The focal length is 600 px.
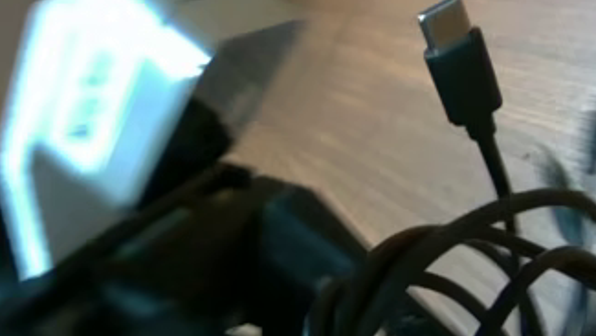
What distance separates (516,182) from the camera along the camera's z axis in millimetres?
368

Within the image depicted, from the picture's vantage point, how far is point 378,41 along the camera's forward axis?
1.973 feet

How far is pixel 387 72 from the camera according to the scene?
1.831 feet

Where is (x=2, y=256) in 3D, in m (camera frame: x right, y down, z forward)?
(-0.073, 0.022, 0.147)

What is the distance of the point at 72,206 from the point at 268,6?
0.059 m

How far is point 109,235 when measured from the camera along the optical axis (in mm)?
132

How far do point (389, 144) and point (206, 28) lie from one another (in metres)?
0.411

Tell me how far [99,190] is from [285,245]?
54mm

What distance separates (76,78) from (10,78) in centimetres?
76.4

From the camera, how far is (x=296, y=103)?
709mm

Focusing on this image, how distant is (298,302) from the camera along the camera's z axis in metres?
0.159

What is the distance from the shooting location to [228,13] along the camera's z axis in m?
0.118

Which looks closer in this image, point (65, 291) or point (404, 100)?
point (65, 291)

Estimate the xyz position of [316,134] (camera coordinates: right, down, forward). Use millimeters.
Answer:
(20, -34, 635)

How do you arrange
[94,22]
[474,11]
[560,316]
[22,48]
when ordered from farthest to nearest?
[22,48] > [474,11] > [560,316] > [94,22]

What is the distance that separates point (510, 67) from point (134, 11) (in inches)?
14.30

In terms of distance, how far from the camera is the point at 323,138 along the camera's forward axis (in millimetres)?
618

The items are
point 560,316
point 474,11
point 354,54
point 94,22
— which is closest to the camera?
point 94,22

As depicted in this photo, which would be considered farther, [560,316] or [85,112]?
[560,316]

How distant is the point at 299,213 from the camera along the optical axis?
160 mm

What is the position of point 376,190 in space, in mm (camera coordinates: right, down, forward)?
(66, 19, 497)

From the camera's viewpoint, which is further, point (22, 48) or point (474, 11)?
point (22, 48)
